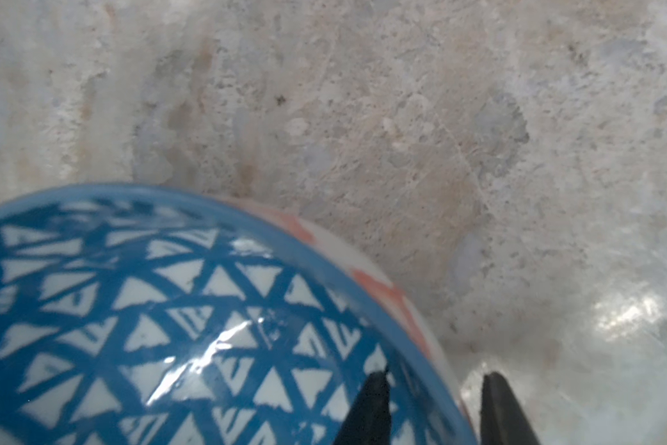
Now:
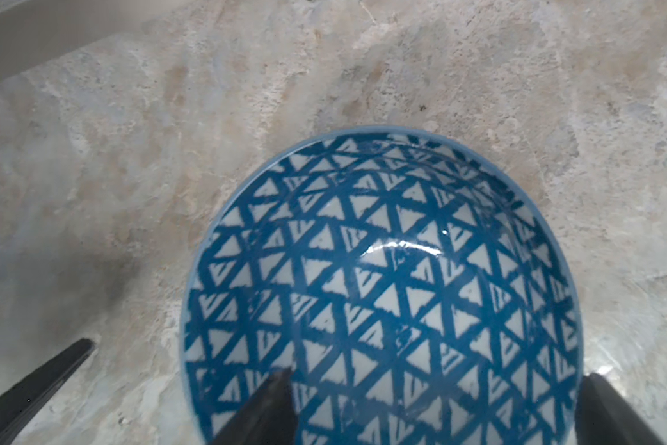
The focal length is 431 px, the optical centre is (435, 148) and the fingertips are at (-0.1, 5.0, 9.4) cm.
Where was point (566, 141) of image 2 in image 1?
[507, 119]
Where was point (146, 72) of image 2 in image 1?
out of view
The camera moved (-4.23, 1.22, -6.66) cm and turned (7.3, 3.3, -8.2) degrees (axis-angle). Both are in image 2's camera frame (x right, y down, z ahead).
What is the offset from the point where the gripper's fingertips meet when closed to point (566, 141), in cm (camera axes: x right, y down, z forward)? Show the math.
Match in image 1: (507, 119)
Lens distortion: small
Without the rotation = (507, 119) rotated by (-7.3, -3.3, 8.2) degrees = (481, 183)
Disparity in x = 481 − 566 = -85 px
Pixels from centre = 481 − 435 = 46 px
Depth = (focal length × move right − pixels from centre × move ahead) / disparity = (431 × (-4.23) − 46 × (-6.66)) / (-85) = (-1823.13 − (-306.36)) / (-85) = -1516.77 / (-85) = 17.8 cm
Right of the camera = (x − centre x) × depth / focal length = (566 − 435) × 17.8 / 431 = 5.4 cm
Down from the camera = (y − centre y) × depth / focal length = (141 − 148) × 17.8 / 431 = -0.3 cm
Offset = (right, down, depth) − fingertips = (5.4, -0.3, 17.8) − (-0.1, 5.0, 9.4) = (5.5, -5.3, 8.4) cm
Would closing now pinch that exact spot? no
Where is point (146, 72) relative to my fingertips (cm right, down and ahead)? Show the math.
Match in image 1: out of view, so can't triangulate
Depth ≈ 19.2 cm
Right of the camera ≈ -12.8 cm
Down from the camera ≈ -3.2 cm
Offset = (right, down, depth) − fingertips = (-12.8, -3.2, 19.2) − (-0.1, 5.0, 9.4) = (-12.7, -8.2, 9.8) cm
Would closing now pinch that exact spot? no
